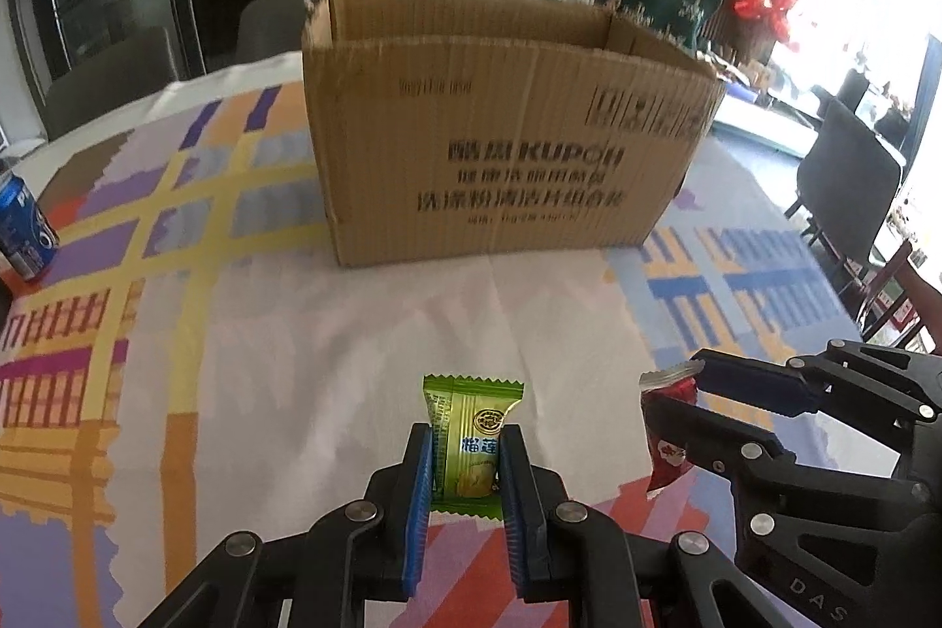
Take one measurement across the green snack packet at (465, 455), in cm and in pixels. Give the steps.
Real size ≈ 4.1 cm
Edge pixels: (459, 513), (474, 378)
Apparent size = √((474 - 459)² + (513 - 378)²) = 136 px
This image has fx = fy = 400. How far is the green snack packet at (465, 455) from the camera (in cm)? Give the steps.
Depth = focal length × real size / apparent size = 400 × 4.1 / 136 = 12.1 cm
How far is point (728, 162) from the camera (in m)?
0.403
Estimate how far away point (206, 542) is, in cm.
15.4
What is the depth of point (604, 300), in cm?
25.8
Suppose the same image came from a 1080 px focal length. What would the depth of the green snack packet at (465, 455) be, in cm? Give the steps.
Depth = focal length × real size / apparent size = 1080 × 4.1 / 136 = 32.6 cm
